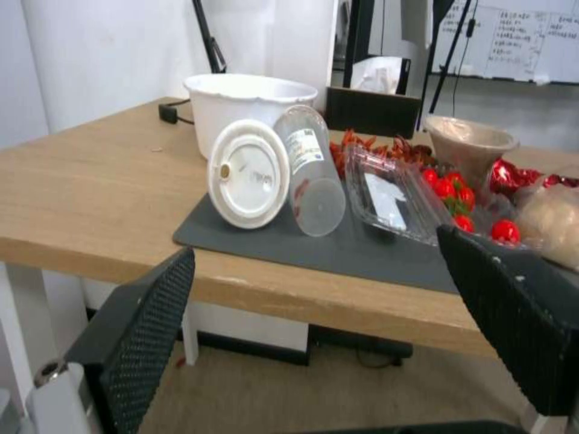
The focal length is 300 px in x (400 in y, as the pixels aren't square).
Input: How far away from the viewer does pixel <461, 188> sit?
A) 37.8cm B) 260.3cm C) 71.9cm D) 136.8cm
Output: A
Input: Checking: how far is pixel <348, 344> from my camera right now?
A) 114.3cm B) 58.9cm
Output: A
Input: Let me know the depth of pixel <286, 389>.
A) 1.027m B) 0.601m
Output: A
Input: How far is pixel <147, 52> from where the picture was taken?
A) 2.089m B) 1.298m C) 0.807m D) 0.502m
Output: C
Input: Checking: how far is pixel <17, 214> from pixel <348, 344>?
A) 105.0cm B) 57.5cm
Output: A
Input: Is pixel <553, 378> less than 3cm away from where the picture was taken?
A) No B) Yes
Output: A
